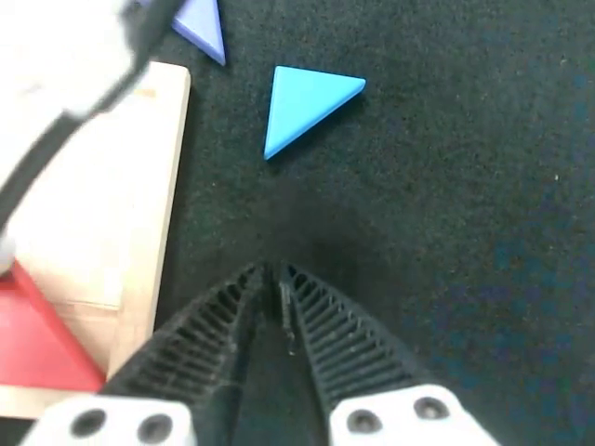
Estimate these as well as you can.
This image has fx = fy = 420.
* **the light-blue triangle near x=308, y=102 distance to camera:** 15.0 cm.
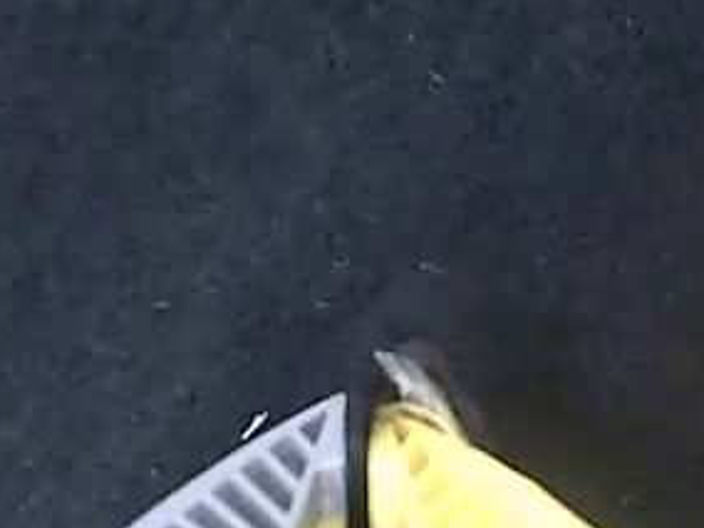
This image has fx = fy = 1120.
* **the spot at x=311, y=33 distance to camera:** 15.5 cm.
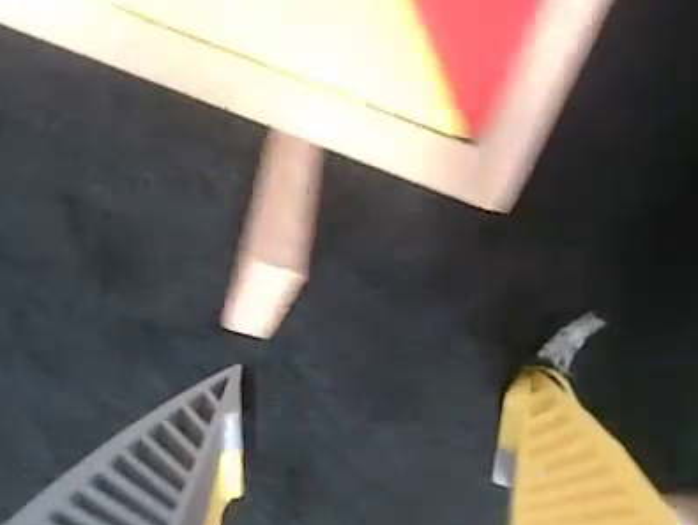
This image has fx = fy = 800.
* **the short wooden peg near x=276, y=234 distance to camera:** 14.6 cm.
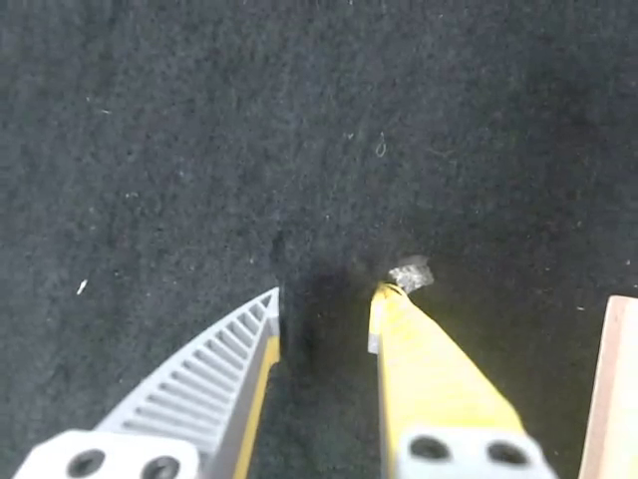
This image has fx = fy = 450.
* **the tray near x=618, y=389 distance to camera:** 13.7 cm.
